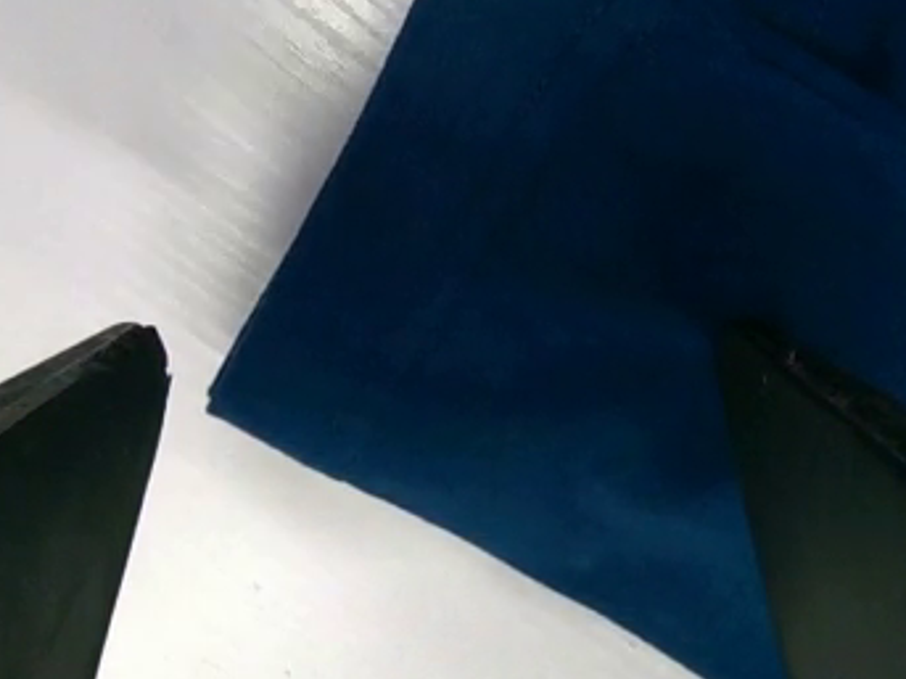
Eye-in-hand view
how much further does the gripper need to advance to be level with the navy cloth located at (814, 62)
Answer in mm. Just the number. 20
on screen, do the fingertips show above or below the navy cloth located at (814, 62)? below
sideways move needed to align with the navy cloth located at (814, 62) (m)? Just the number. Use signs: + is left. -0.050
